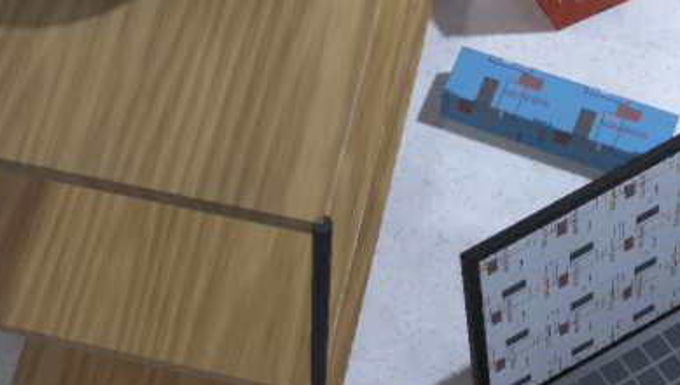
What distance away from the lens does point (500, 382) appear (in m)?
1.07

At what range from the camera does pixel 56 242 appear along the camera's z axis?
36.00 inches

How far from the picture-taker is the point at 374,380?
1125 millimetres

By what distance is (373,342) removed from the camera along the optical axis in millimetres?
1140

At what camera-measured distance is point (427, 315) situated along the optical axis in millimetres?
1152

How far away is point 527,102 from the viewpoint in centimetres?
120.0

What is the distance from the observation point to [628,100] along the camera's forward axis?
1203mm
